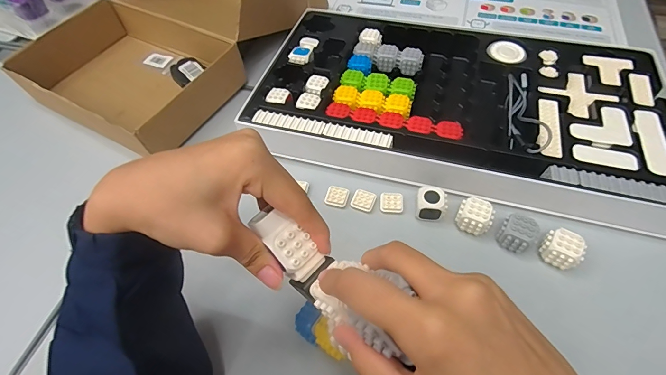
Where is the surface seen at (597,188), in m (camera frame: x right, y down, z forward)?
(0.291, 0.001, 0.390)

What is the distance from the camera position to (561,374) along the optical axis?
149mm

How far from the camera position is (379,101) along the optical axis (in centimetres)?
49.9

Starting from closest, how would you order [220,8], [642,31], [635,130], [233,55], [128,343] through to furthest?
[128,343] → [635,130] → [233,55] → [642,31] → [220,8]

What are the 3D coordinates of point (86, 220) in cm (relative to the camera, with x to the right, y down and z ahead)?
(-14.5, 1.9, 20.9)

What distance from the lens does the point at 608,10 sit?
64.6 centimetres

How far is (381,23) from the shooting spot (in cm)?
59.2

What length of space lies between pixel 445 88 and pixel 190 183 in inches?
18.06

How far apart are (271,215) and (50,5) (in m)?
0.78

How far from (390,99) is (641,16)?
0.52 meters

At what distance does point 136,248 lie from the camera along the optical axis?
0.726 feet

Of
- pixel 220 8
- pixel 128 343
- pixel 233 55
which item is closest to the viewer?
pixel 128 343

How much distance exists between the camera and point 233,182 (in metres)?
0.20

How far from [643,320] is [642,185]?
0.14 metres

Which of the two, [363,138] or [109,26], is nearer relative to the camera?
[363,138]

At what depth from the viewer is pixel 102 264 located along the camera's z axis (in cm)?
21.0

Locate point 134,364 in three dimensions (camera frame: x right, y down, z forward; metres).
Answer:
(-0.126, 0.112, 0.225)

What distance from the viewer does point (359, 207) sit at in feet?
1.46

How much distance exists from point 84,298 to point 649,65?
697mm

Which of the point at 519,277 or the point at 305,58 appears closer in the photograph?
the point at 519,277

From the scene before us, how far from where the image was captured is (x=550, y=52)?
1.723 feet

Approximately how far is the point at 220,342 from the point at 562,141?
1.490 feet
